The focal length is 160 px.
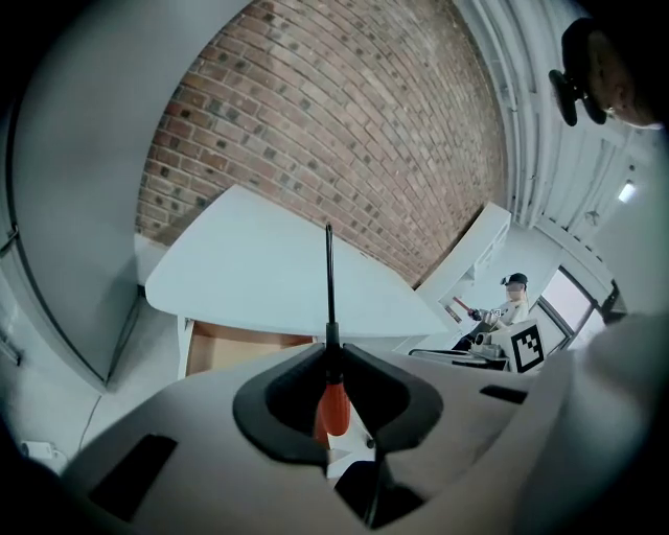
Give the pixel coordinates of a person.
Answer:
(511, 303)

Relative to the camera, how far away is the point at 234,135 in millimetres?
425

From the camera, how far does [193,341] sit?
27.5 cm

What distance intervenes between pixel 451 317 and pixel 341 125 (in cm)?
169.7

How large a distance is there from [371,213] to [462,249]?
1174 mm

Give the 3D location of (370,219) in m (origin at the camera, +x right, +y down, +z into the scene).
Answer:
(0.215, -0.287, 0.903)

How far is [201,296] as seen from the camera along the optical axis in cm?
15.1

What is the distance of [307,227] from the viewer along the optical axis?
0.67 meters

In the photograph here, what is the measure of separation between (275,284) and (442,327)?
0.96 m

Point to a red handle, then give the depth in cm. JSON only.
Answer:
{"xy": [332, 411], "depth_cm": 11.0}

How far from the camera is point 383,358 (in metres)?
0.08

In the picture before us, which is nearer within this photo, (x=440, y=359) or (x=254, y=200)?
(x=440, y=359)

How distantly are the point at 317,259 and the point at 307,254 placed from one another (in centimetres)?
3.2

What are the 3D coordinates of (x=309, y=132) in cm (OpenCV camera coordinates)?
(-9.7, -54.8, 51.8)

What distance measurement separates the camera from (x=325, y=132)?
21.09 inches

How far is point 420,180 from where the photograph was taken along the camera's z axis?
0.85 metres

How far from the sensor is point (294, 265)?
0.35 meters

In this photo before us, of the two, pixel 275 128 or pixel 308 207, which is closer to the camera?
pixel 275 128

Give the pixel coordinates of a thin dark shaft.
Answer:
(329, 282)

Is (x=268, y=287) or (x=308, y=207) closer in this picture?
(x=268, y=287)
